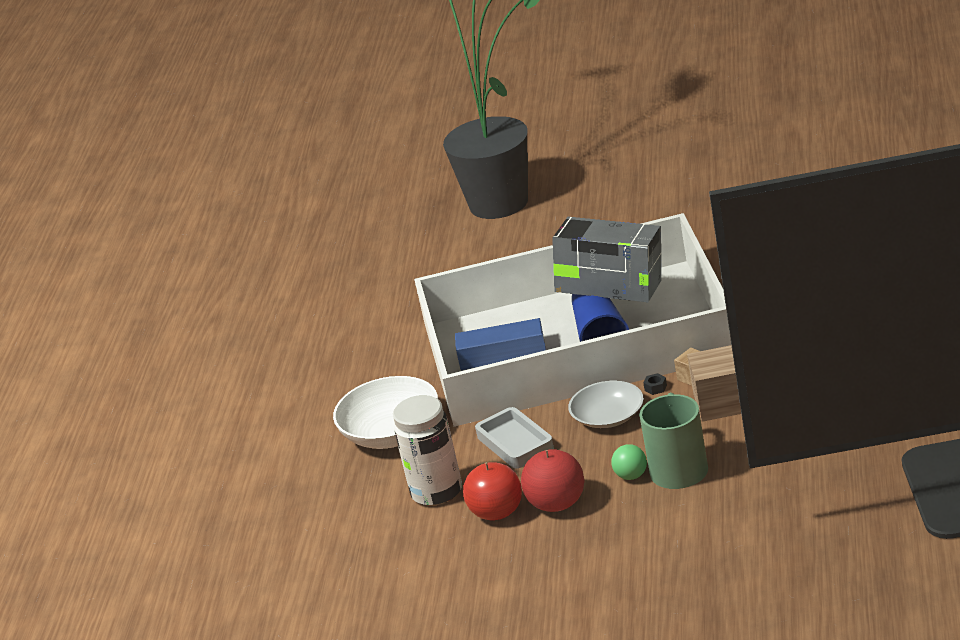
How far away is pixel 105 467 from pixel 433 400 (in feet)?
1.658

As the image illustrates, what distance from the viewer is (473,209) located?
129.84 inches

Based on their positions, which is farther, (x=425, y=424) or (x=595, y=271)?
(x=595, y=271)

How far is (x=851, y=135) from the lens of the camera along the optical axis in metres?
3.305

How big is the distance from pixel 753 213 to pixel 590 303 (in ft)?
1.960

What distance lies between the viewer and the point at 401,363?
3.004 meters

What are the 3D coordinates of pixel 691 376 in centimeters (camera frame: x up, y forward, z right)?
(-7.1, 278.9, 26.5)

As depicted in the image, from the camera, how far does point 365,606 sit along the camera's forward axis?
101.61 inches

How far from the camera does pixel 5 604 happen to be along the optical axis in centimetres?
271.0

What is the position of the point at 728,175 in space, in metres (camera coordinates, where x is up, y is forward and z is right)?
(0.212, 3.271, 0.365)

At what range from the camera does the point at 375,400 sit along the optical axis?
2.906 m

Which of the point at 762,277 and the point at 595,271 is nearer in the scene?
the point at 762,277

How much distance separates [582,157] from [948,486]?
1024mm

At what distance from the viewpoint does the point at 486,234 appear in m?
3.255

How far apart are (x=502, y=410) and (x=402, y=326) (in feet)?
0.939

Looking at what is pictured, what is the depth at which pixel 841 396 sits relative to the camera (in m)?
2.479

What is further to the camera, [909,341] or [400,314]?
[400,314]
